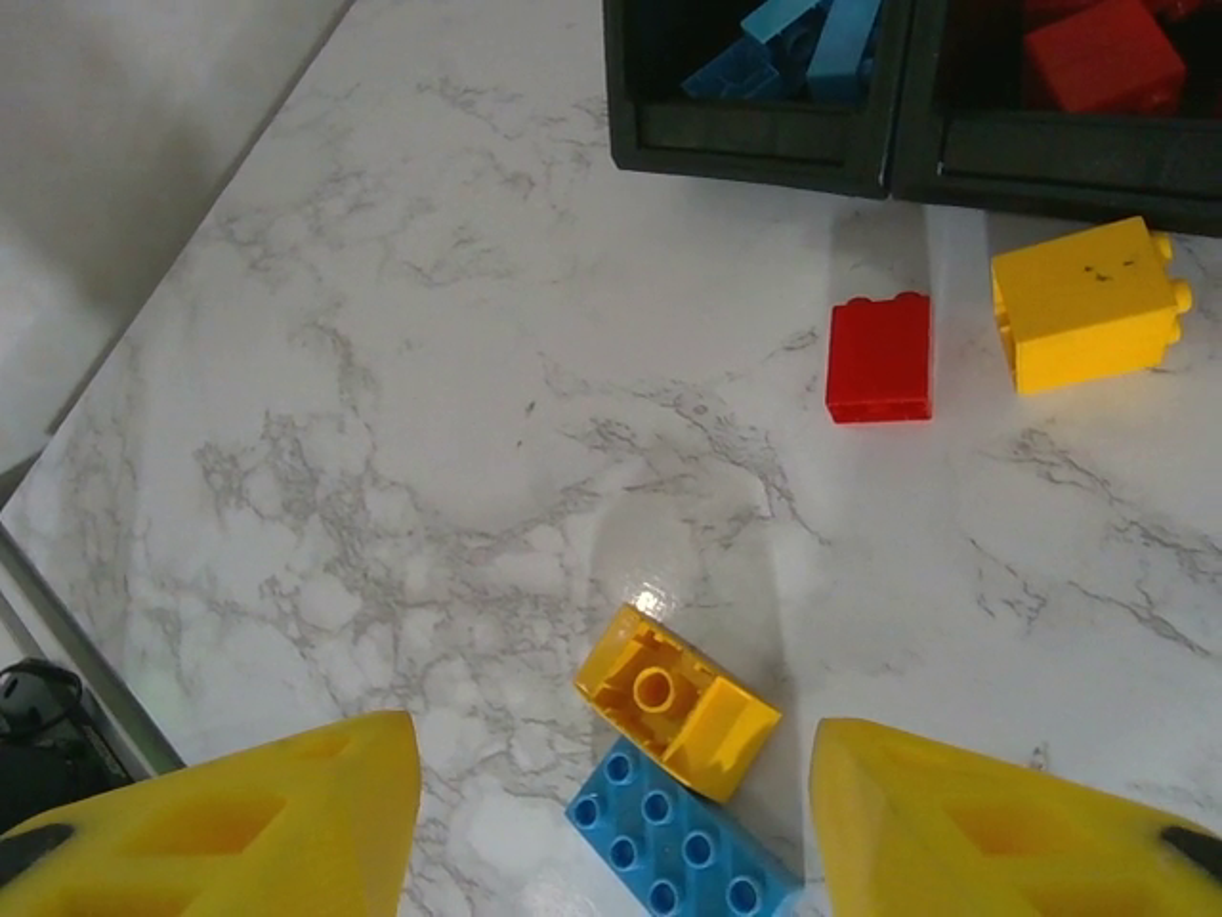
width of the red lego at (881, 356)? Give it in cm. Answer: 3.2 cm
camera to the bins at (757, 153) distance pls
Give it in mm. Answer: 279 mm
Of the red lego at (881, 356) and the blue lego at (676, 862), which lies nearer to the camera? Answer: the blue lego
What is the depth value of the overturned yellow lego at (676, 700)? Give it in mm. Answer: 223 mm
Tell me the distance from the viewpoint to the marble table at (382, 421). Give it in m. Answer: 0.363 m
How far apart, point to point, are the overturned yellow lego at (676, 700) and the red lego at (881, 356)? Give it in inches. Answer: 5.0 in
